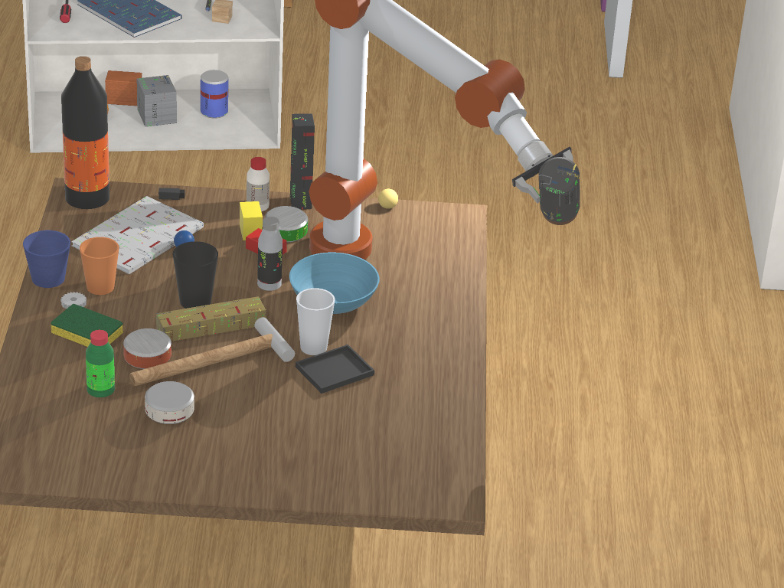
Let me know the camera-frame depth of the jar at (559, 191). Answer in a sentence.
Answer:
The jar at (559, 191) sits about 3.87 meters away.
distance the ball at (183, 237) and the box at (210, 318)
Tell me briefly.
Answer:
Around 0.27 meters, point to point.
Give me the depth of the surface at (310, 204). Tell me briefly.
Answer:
Around 4.39 meters.
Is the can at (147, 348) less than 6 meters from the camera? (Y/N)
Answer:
Y
